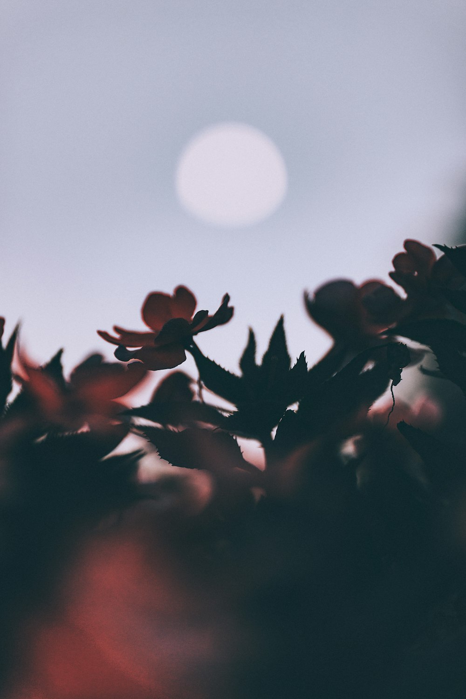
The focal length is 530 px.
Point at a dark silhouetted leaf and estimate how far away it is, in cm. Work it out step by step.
Location: (198, 449)
Endpoints: (141, 431), (254, 466)
Apparent size = sqrt((254 - 141)^2 + (466 - 431)^2) = 118 px
Physical size: about 3.0 cm
Depth = focal length * physical size / apparent size = 530 * 3.0 / 118 = 13.5 cm
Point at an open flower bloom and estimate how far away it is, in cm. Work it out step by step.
Location: (167, 328)
Endpoints: (115, 353), (229, 299)
Apparent size = sqrt((229 - 115)^2 + (353 - 299)^2) = 126 px
Physical size: about 3.6 cm
Depth = focal length * physical size / apparent size = 530 * 3.6 / 126 = 15.1 cm
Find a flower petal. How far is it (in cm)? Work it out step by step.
Location: (107, 382)
Endpoints: (77, 392), (145, 370)
Apparent size = sqrt((145 - 77)^2 + (392 - 370)^2) = 71 px
Physical size: about 2.4 cm
Depth = focal length * physical size / apparent size = 530 * 2.4 / 71 = 17.9 cm
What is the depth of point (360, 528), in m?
0.137
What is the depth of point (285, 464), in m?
0.142
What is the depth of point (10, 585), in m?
0.148
